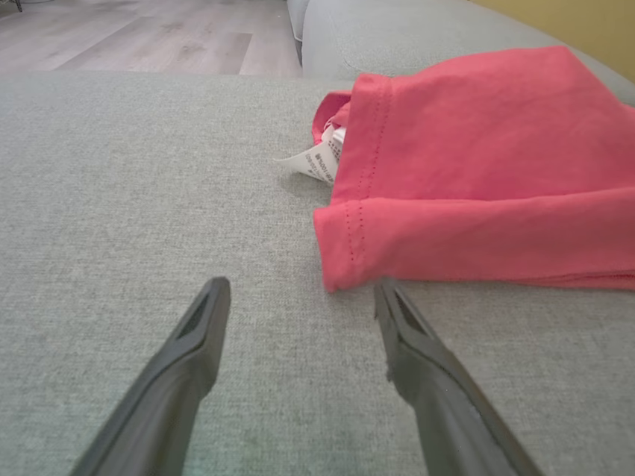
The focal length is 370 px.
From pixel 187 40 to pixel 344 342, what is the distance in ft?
6.999

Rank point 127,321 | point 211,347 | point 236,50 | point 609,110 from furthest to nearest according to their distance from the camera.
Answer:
point 236,50 > point 609,110 > point 127,321 > point 211,347

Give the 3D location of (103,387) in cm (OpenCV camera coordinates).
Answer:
(-7.1, 5.0, 11.5)

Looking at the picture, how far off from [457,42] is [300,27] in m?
1.132

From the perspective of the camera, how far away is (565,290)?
0.164 m

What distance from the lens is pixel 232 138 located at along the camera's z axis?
0.779 ft

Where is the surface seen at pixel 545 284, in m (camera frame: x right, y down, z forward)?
(0.100, 0.021, 0.163)

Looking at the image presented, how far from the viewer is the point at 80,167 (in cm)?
20.1

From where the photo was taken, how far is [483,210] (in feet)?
0.473

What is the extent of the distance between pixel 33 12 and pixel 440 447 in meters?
3.027

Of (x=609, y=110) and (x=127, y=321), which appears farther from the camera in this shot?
(x=609, y=110)

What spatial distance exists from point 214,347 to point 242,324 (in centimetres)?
5.1

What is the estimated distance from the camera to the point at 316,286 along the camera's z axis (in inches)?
5.94

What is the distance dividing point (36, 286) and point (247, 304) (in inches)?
3.37

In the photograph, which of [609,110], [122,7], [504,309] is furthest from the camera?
[122,7]

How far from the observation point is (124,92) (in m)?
0.296

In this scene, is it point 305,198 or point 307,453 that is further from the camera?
point 305,198

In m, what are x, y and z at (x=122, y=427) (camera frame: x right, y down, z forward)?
(-0.034, 0.033, 0.059)

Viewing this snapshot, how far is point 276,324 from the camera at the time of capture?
0.448 feet

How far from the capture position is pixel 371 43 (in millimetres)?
628

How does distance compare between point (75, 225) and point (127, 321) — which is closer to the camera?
point (127, 321)

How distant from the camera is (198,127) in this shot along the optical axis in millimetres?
247

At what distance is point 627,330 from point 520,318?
0.152 feet
